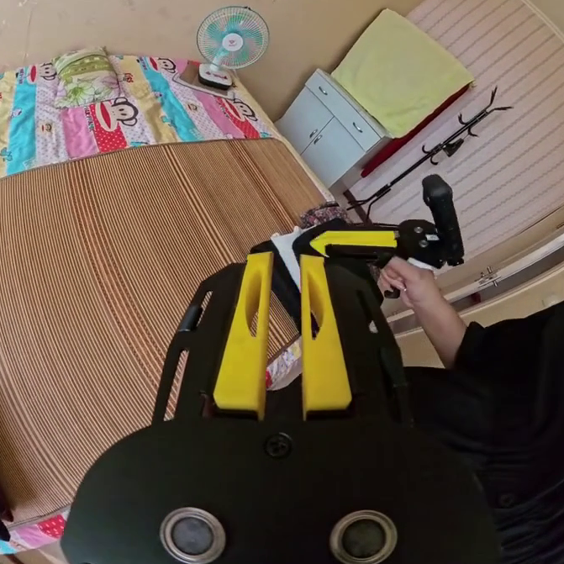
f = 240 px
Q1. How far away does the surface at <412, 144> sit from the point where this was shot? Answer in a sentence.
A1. The surface at <412, 144> appears at a camera distance of 6.5 feet.

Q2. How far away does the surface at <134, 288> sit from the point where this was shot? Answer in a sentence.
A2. The surface at <134, 288> appears at a camera distance of 1.9 feet.

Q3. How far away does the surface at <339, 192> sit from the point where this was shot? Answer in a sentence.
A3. The surface at <339, 192> appears at a camera distance of 8.7 feet.

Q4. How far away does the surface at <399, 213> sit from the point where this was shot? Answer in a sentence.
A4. The surface at <399, 213> appears at a camera distance of 8.2 feet.

